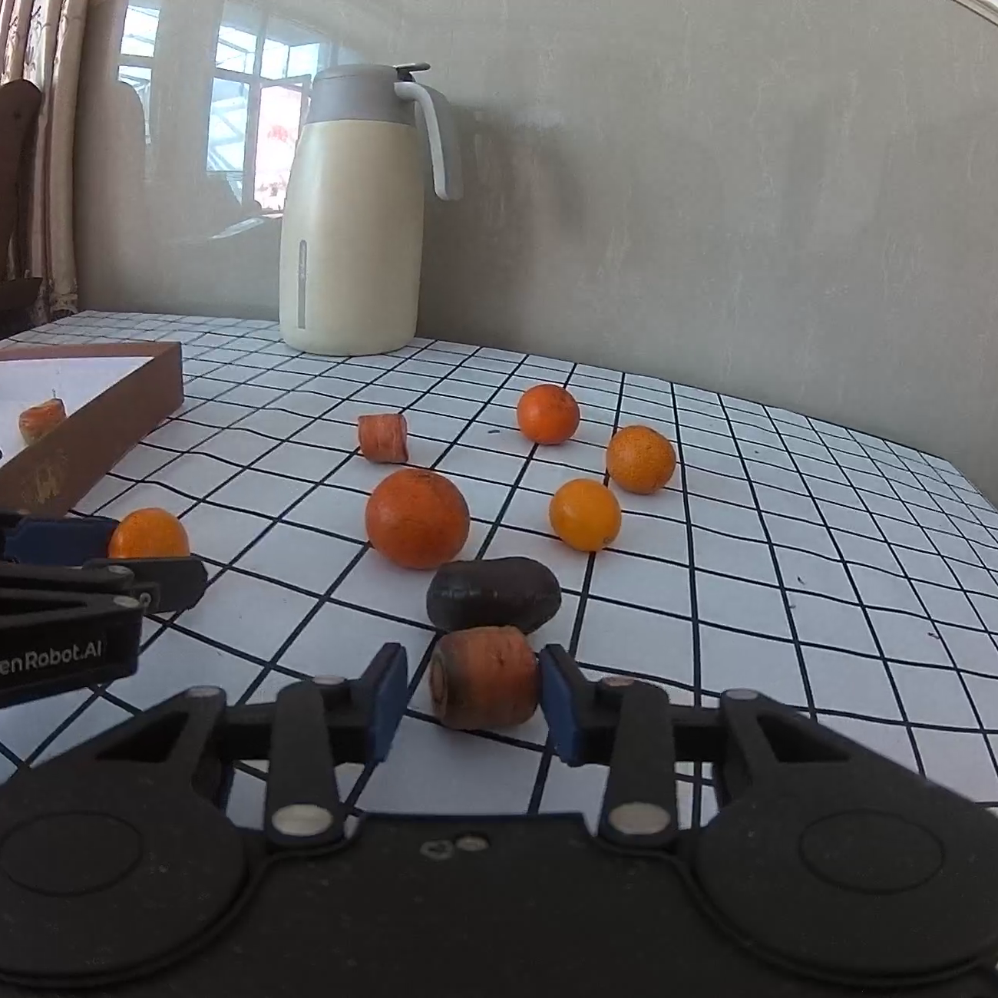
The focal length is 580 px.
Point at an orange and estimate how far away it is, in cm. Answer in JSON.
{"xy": [416, 517], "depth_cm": 22.4}
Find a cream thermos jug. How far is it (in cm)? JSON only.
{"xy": [352, 213], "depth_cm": 43.3}
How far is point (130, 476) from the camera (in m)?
0.284
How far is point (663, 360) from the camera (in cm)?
55.0
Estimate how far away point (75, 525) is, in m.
0.177
